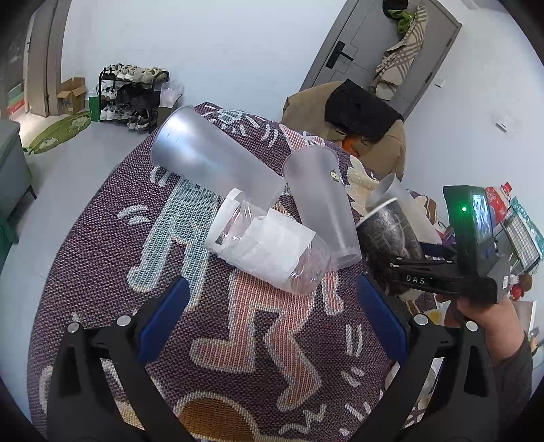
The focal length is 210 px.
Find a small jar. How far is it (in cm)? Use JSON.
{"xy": [267, 244], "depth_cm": 16.5}
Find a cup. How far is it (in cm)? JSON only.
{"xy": [189, 146], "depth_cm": 20.1}
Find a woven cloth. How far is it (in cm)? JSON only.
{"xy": [255, 361], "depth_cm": 15.5}
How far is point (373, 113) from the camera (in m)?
0.73
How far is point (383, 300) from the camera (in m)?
0.08
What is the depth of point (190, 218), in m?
0.22
